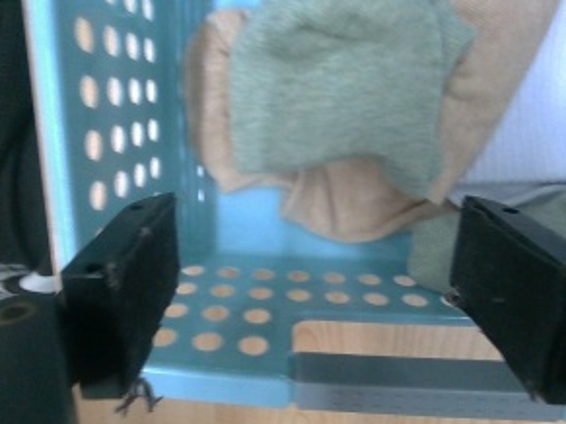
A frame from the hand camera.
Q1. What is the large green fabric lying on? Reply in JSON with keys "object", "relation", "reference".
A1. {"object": "green fabric", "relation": "on", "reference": "tan fabric"}

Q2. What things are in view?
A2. blue basket, green and tan cloth items, black gripper jaws, wooden surface

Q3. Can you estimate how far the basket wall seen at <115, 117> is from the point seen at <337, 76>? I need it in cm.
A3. 7.5cm.

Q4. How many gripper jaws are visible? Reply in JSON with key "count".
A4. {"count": 2}

